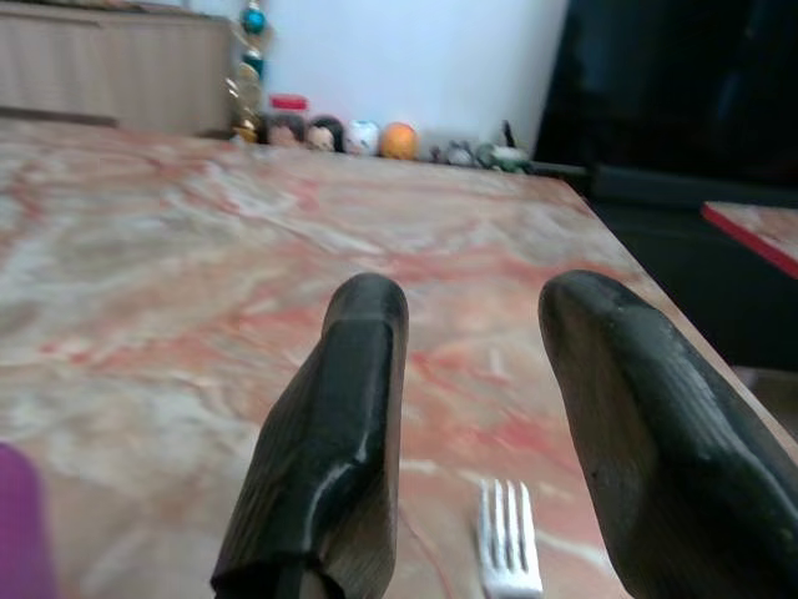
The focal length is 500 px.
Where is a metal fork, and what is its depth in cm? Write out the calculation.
Pixel: (508, 547)
Opposite edges: (477, 542), (533, 537)
Apparent size = √((533 − 477)² + (542 − 537)²) = 56 px
Physical size ≈ 2.4 cm
Depth = focal length × physical size / apparent size = 500 × 2.4 / 56 = 21.4 cm
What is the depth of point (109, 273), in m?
0.374
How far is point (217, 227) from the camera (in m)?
0.472
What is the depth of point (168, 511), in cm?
20.3
